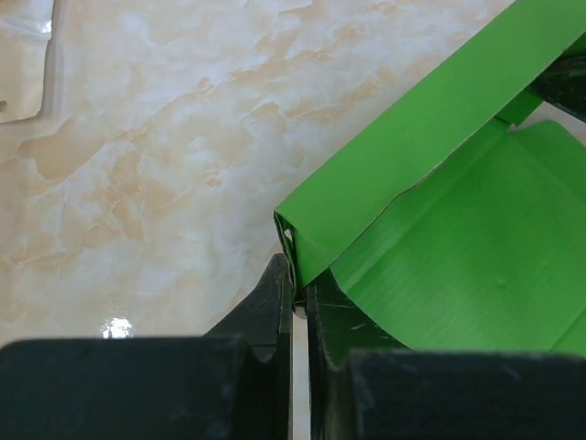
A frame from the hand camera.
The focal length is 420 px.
**Need depth of pixel <571, 40> from the camera. (in inches) Just the number.**
4.7

**Give the depth of pixel <436, 420> relative to the camera. (in inches) Just the number.**
1.2

**Range to pixel <329, 241>? (in inches) Just the number.**
4.3

**Of pixel <432, 141> and pixel <189, 204>, which one is farther from the camera?**
pixel <189, 204>

